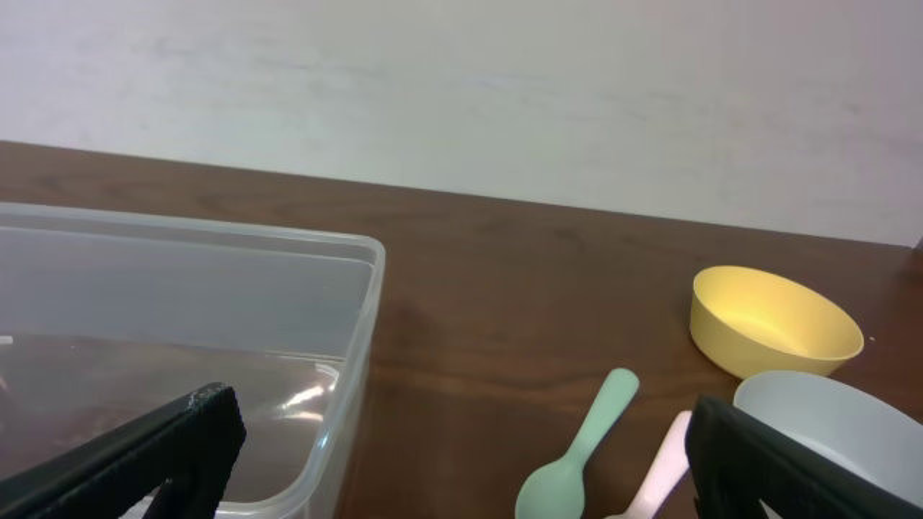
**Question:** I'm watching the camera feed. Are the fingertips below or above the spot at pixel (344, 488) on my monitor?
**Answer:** above

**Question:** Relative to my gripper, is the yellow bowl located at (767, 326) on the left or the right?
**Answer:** right

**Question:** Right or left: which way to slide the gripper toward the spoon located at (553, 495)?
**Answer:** right

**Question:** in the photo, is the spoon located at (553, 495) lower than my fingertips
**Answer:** yep

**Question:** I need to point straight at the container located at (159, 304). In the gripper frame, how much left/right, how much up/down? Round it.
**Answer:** left: 21 cm; down: 9 cm

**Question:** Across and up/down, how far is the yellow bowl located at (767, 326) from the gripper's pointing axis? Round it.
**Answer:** right: 27 cm; down: 16 cm

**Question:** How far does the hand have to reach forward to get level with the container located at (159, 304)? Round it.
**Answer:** about 20 cm

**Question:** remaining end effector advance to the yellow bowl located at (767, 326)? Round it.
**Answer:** about 28 cm

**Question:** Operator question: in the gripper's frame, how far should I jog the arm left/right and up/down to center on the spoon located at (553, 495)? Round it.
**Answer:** right: 5 cm; down: 16 cm

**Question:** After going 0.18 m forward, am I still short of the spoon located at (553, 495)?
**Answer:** nope

